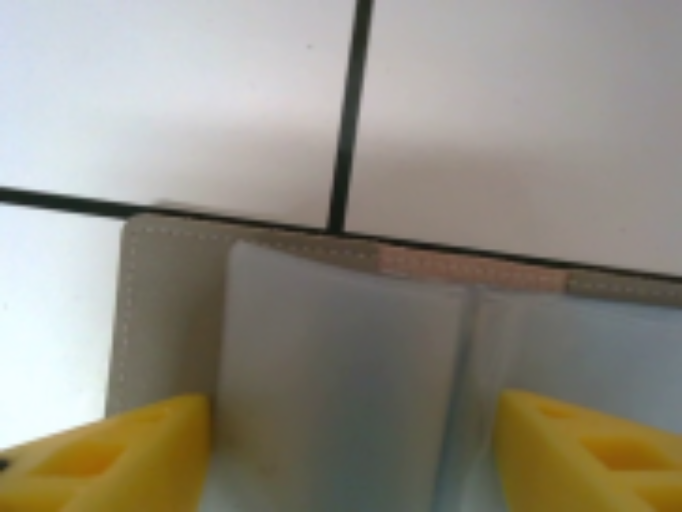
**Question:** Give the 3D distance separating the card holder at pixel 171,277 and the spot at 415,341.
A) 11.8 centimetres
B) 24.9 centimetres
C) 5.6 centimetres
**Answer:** C) 5.6 centimetres

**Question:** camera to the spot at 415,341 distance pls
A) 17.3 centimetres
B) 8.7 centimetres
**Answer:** B) 8.7 centimetres

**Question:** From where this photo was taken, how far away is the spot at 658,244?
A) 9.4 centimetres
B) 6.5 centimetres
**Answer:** A) 9.4 centimetres

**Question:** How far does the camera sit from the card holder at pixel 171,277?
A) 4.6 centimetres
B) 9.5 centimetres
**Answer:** B) 9.5 centimetres

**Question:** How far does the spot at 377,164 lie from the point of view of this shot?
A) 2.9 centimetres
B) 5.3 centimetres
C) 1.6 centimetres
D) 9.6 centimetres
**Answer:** D) 9.6 centimetres

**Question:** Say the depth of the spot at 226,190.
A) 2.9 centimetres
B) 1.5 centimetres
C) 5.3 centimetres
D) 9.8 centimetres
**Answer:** D) 9.8 centimetres

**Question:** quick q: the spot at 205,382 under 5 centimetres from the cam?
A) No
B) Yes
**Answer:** A) No

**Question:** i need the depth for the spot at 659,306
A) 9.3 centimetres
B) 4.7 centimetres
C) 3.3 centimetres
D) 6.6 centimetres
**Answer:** A) 9.3 centimetres

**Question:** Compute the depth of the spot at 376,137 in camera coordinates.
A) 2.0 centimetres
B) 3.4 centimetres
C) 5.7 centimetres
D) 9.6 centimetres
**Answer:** D) 9.6 centimetres

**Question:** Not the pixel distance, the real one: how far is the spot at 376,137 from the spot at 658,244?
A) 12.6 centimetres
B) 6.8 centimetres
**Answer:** B) 6.8 centimetres

